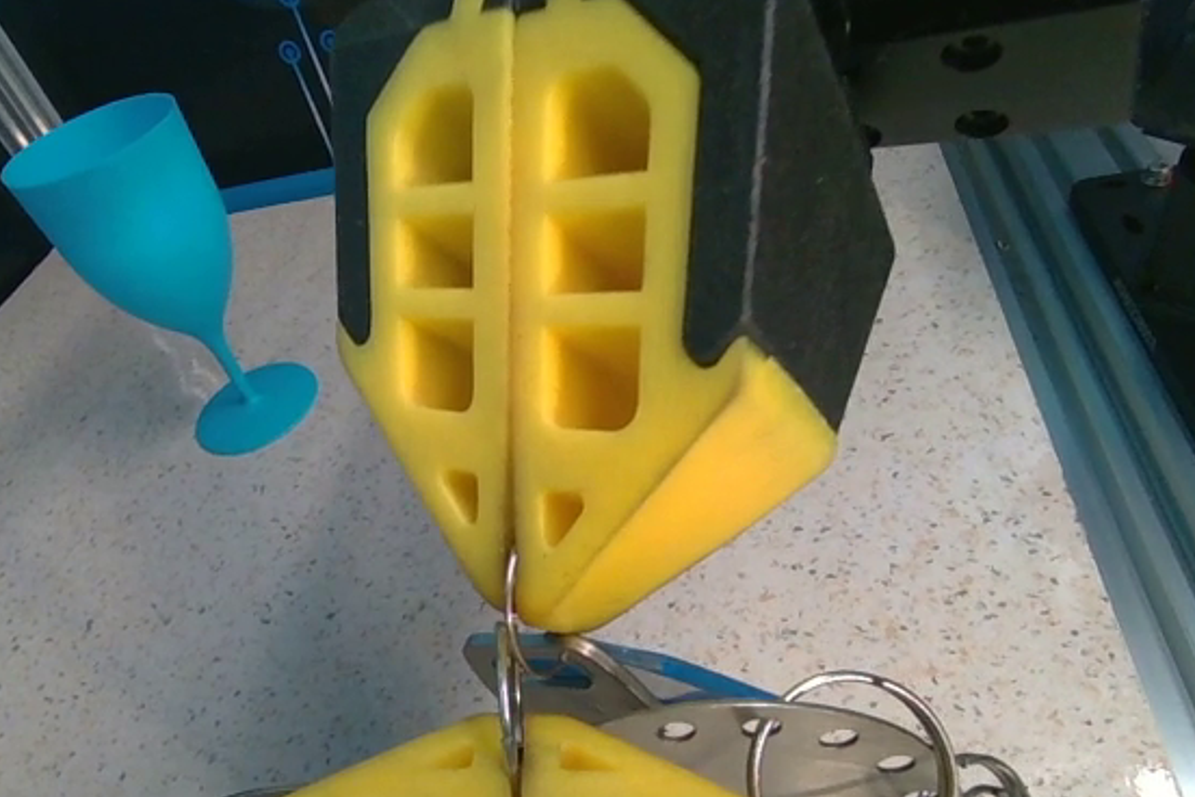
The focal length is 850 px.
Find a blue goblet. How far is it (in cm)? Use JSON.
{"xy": [115, 185], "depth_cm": 34.8}
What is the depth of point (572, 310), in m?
0.081
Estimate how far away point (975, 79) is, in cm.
10.3
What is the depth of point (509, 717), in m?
0.086
